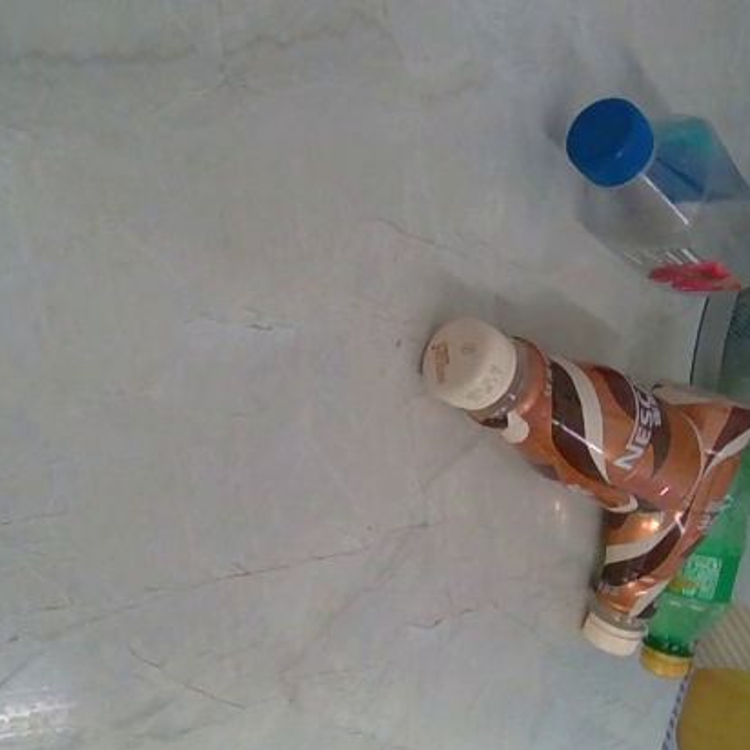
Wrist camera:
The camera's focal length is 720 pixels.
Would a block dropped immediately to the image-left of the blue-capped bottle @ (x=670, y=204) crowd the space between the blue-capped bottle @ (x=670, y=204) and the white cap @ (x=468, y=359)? yes
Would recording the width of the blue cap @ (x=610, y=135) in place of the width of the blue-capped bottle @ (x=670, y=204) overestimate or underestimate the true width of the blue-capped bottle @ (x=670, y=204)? underestimate
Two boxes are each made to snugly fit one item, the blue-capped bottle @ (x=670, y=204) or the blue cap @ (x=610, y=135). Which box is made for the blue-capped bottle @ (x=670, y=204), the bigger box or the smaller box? the bigger box
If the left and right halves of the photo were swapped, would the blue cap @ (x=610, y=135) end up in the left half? yes
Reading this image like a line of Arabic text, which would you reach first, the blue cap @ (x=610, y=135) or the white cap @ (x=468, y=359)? the blue cap
